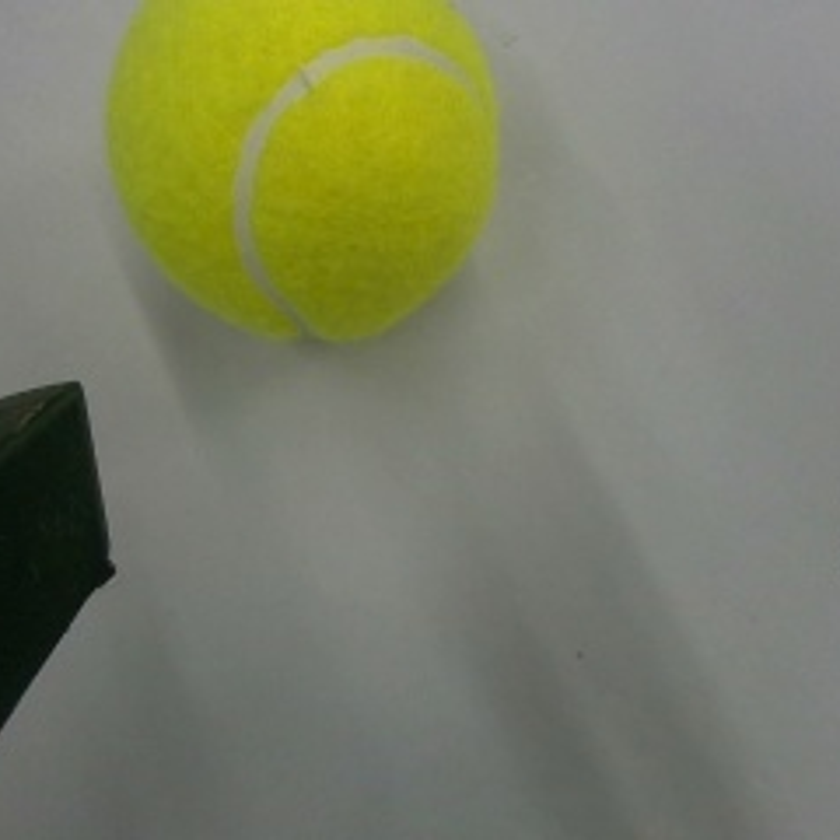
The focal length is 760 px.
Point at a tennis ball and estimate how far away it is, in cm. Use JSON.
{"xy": [302, 110], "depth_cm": 10.3}
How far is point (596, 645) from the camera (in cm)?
14.7
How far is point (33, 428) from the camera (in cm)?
7.8
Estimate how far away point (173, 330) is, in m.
0.162
